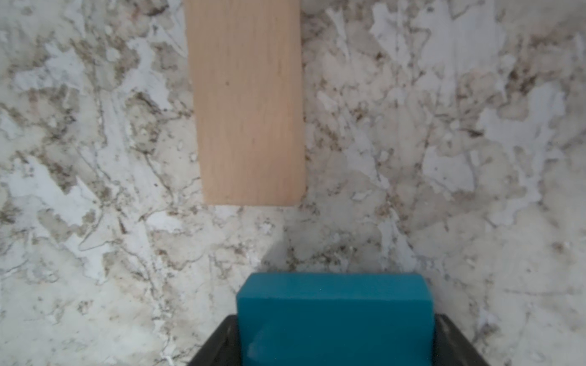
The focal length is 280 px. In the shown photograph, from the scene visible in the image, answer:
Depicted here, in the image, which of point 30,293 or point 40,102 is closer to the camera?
point 40,102

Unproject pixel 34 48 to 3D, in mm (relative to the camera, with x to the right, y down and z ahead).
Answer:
(-91, -45, 112)

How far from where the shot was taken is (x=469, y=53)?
0.243ft

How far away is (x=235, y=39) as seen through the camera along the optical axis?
77mm

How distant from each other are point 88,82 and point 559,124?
0.154 meters

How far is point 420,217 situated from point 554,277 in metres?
0.045

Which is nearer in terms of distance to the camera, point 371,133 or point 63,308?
point 371,133

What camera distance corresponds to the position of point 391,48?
0.260 feet

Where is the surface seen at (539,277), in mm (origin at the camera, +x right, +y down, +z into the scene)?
(79, 28, 82)

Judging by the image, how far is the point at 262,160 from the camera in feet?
0.270

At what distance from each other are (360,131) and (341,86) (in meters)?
0.014

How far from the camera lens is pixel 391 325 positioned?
7.9cm

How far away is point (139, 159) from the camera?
0.363 ft

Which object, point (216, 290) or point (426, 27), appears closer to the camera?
point (426, 27)

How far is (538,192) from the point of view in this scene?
7.7 centimetres

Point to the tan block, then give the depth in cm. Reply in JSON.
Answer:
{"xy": [247, 83], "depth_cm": 7.9}

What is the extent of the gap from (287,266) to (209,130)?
0.051 metres

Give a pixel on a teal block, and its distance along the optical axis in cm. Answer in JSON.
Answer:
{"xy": [334, 298], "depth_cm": 8.1}

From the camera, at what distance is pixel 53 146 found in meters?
0.119
